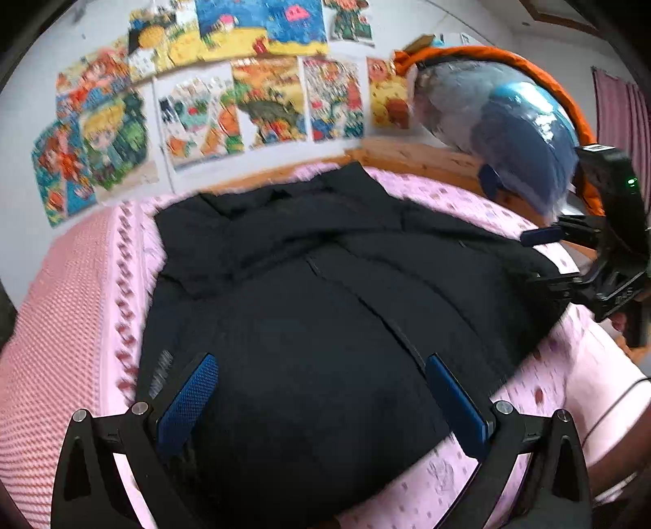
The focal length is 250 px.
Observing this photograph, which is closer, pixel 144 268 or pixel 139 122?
pixel 144 268

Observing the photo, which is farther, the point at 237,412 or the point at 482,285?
the point at 482,285

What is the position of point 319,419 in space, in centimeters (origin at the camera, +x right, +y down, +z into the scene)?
(-0.1, 7.6, 12.6)

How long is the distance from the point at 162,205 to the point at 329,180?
1.371 ft

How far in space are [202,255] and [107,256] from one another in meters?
0.193

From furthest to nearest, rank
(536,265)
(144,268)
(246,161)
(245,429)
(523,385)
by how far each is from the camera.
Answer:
(246,161), (144,268), (536,265), (523,385), (245,429)

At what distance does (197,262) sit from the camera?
35.6 centimetres

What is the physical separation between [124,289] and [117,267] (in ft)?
0.203

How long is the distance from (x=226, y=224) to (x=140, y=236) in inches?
7.45

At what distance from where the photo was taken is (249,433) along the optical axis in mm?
119

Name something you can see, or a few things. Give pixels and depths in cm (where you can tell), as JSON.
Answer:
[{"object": "pink bed", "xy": [73, 309]}, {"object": "large black coat", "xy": [326, 293], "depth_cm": 22.0}]

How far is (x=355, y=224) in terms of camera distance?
0.401 m

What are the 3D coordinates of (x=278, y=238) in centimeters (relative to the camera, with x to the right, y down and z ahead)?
(-6.4, -6.7, 36.5)

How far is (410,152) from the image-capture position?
74.8 centimetres

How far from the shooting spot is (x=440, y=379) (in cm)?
9.0

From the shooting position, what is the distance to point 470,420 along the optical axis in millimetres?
64

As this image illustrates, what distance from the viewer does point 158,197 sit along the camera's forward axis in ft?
1.685

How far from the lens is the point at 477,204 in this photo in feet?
1.391
